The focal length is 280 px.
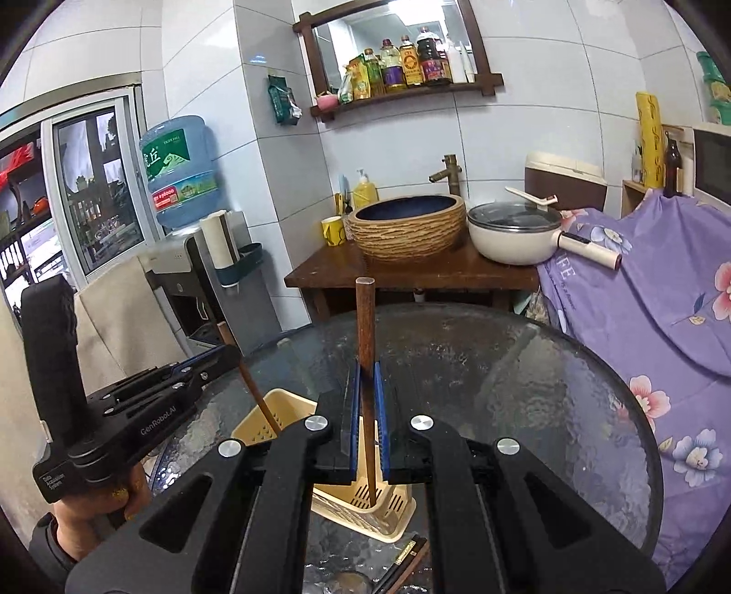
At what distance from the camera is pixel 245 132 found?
0.769 meters

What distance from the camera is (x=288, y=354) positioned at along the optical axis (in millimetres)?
557

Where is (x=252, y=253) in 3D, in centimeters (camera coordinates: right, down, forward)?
(-37.5, -13.6, 87.8)

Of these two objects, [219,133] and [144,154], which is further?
[219,133]

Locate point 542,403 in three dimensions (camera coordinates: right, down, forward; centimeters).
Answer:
(25.3, 15.6, 32.3)

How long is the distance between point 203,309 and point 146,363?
376mm

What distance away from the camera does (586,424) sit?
0.265m

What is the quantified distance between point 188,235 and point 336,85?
0.849 meters

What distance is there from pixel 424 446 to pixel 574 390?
0.400 metres

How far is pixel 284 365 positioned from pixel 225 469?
19.38 inches

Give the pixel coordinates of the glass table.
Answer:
(548, 389)

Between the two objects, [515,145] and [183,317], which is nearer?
[515,145]

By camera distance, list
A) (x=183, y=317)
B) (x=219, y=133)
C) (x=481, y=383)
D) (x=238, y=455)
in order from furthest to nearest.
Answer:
(x=183, y=317) → (x=219, y=133) → (x=481, y=383) → (x=238, y=455)

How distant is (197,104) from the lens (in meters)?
0.756

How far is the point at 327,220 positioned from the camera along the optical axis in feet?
3.639

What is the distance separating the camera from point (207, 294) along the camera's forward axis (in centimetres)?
82.2

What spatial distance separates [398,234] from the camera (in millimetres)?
746

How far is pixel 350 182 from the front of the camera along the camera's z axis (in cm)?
115.4

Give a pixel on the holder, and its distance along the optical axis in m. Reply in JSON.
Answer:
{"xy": [384, 512], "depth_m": 0.155}
